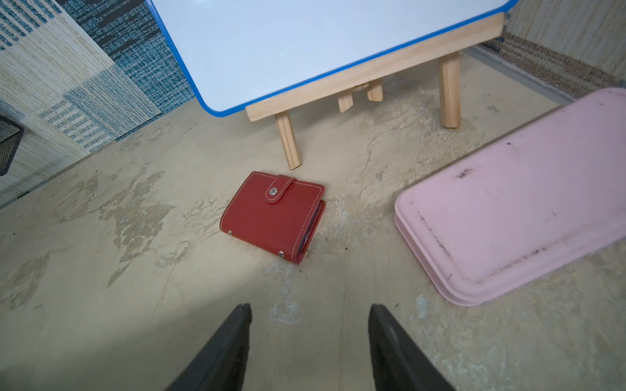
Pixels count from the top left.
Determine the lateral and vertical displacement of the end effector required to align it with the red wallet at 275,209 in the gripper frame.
Move the gripper 3.9 cm left and 3.2 cm down.
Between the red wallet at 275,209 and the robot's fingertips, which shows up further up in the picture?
The red wallet at 275,209 is further up in the picture.
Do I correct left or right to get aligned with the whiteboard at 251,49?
For the whiteboard at 251,49, it's left.
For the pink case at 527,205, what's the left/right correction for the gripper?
Roughly 15.2 cm right.
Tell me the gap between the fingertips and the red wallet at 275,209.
15.1 cm in a straight line.
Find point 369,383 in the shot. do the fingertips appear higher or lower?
In the shot, the fingertips appear higher than point 369,383.
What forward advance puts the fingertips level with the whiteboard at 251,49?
The whiteboard at 251,49 is 17.8 cm ahead.
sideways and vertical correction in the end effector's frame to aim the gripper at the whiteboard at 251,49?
Aligning the claw with the whiteboard at 251,49 in the end effector's frame takes 5.7 cm left and 10.9 cm up.
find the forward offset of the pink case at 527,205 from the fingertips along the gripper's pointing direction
7.3 cm from the fingertips.
